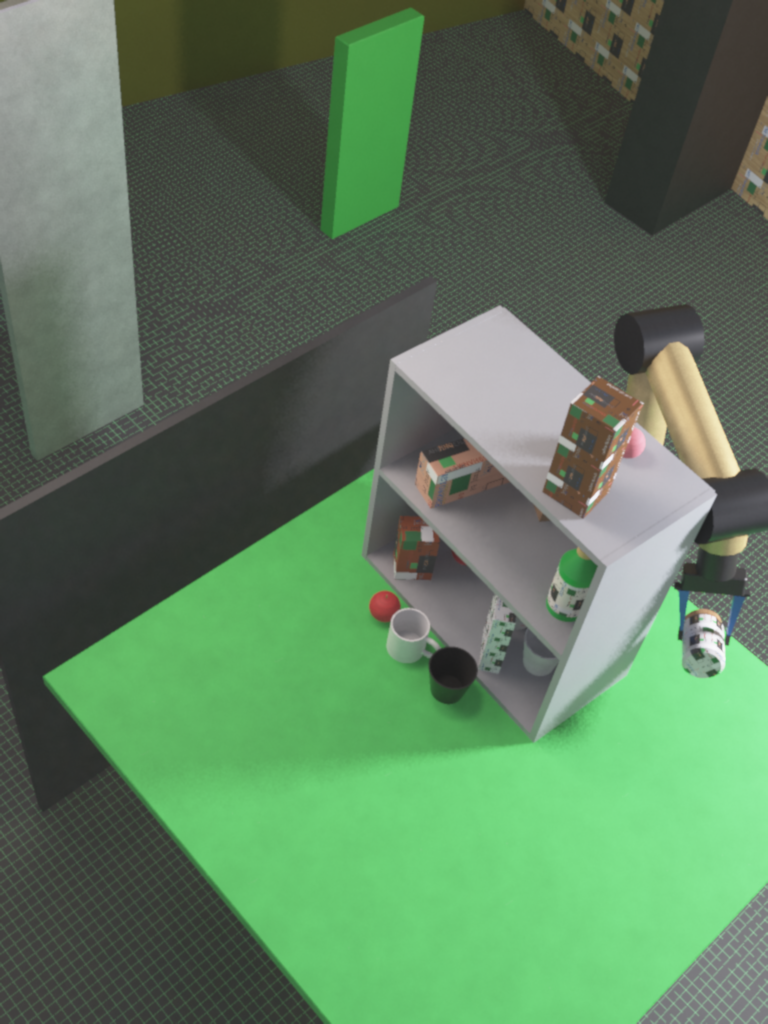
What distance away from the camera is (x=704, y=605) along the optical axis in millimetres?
3435

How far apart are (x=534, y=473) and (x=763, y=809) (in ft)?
2.584

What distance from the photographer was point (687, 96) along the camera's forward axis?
4.044 m

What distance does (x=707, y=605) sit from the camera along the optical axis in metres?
3.436

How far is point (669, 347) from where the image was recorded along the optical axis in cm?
205.2

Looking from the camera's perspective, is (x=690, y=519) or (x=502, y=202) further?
(x=502, y=202)

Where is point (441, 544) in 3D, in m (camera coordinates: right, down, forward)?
(0.115, 0.065, 2.438)

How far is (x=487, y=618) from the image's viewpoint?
89.73 inches

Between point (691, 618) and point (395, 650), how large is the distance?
0.536m

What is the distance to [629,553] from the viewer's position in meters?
1.801

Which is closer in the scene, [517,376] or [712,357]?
[517,376]

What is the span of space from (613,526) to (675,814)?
0.620m

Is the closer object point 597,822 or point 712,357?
point 597,822

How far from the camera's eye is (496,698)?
223.4 centimetres

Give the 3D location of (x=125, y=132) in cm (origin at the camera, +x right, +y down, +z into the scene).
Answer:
(-95.8, -140.7, 452.2)

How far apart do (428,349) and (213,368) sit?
1901mm

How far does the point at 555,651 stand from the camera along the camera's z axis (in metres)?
1.996

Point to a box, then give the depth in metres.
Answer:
[455, 473], 2.100 metres
